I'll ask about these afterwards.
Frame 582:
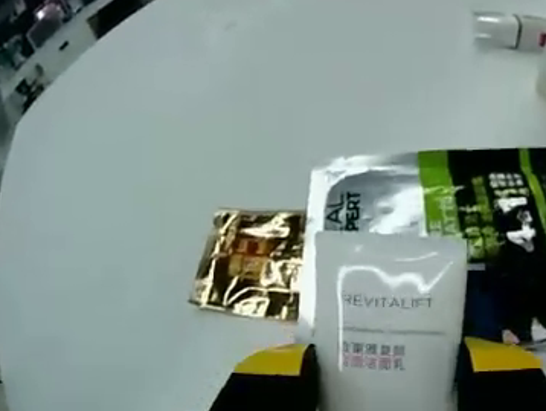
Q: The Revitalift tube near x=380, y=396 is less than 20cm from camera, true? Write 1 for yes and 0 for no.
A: 1
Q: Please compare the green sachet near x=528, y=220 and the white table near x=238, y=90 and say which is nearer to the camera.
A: the green sachet
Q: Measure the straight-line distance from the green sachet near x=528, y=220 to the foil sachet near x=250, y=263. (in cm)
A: about 15.3cm
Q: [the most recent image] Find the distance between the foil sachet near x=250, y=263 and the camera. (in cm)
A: about 17.8cm
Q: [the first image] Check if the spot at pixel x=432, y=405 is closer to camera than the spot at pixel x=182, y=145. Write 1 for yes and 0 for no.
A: 1
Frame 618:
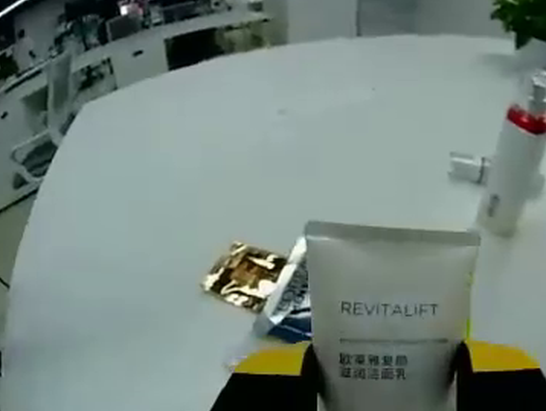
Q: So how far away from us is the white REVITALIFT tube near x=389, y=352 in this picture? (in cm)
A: about 9.3cm
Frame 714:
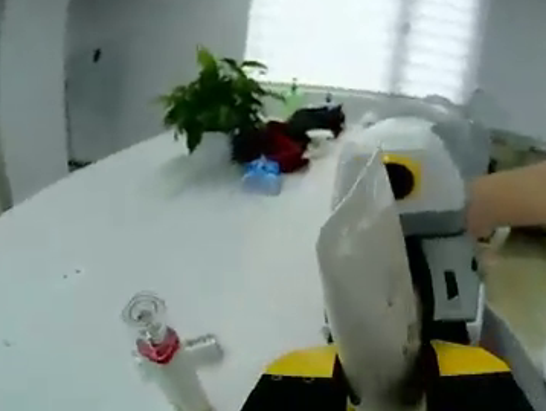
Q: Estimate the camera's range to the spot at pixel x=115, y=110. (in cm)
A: about 274.0cm
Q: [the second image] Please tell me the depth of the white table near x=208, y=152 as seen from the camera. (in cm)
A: about 47.1cm
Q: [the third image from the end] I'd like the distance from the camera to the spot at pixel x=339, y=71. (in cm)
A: about 25.0cm
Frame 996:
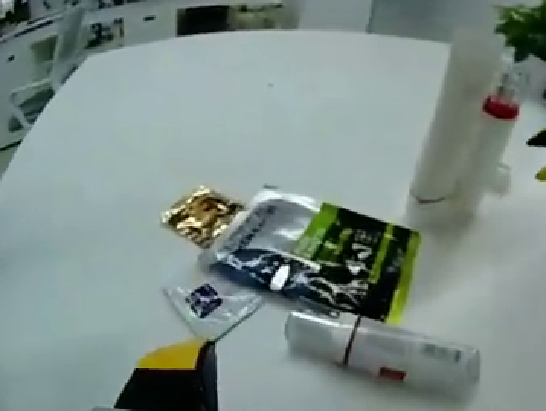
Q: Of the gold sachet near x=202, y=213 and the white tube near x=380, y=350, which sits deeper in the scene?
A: the gold sachet
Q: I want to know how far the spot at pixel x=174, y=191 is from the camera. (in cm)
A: about 32.5cm
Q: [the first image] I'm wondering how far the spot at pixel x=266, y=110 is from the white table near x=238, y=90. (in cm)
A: about 4.9cm
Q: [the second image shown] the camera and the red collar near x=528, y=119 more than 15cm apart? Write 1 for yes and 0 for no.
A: 1
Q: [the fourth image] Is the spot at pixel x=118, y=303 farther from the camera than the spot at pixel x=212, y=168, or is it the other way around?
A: the spot at pixel x=212, y=168
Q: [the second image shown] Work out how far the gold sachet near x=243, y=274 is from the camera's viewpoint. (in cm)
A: about 28.5cm
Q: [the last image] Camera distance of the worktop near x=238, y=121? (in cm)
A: about 44.5cm
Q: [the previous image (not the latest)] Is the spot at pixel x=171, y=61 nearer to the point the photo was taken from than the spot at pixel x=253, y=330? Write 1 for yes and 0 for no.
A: 0
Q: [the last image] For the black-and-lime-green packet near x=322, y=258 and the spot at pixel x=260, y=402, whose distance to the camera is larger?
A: the black-and-lime-green packet near x=322, y=258
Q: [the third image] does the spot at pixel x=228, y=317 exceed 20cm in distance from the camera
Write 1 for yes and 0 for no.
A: 1
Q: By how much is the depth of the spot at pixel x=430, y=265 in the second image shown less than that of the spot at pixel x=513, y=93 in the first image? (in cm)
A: 8.6cm
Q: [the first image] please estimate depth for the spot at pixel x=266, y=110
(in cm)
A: about 24.9cm
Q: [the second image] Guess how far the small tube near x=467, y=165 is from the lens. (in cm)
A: about 32.6cm
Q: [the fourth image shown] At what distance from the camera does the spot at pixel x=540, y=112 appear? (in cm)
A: about 60.3cm
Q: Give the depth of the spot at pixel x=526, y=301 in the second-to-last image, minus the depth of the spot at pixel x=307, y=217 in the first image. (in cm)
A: 107.2cm
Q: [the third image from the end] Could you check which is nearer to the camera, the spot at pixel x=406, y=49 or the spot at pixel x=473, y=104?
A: the spot at pixel x=473, y=104
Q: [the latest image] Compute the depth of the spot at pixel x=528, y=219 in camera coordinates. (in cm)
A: about 28.4cm
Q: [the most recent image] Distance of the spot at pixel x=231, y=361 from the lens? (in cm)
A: about 19.3cm
